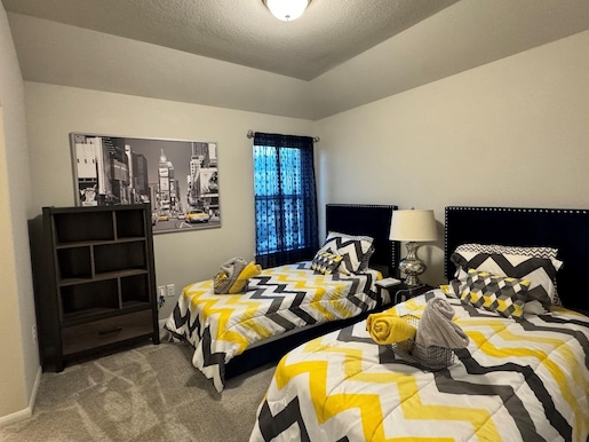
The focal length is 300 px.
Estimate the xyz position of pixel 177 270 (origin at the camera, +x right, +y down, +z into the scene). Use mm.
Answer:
(-1252, 527, 3174)

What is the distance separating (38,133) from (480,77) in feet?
12.3

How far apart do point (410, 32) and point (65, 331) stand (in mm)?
3653

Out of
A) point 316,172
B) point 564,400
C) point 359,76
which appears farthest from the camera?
point 316,172

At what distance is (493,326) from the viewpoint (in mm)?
1772

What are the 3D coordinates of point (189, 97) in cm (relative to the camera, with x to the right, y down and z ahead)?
(-111, -129, 306)

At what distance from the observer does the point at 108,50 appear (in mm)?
2343

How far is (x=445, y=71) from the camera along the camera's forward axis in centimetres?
263

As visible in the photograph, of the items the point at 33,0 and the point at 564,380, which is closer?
the point at 564,380

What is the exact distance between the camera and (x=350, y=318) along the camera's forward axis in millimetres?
2781

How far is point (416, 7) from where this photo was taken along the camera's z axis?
206 cm

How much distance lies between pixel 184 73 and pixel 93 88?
2.71ft

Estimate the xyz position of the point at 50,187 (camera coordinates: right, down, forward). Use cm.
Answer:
(-214, -30, 254)

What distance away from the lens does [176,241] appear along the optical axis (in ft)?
10.3

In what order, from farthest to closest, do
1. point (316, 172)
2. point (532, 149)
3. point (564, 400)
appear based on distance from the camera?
point (316, 172) > point (532, 149) > point (564, 400)

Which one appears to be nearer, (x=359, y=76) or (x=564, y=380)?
(x=564, y=380)

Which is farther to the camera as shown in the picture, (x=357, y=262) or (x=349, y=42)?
(x=357, y=262)

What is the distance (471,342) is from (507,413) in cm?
51

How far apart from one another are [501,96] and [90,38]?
3.25m

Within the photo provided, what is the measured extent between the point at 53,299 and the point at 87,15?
2125 millimetres

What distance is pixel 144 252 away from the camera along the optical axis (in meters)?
2.73

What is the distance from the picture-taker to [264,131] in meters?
3.65

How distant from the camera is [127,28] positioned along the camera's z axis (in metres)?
2.15
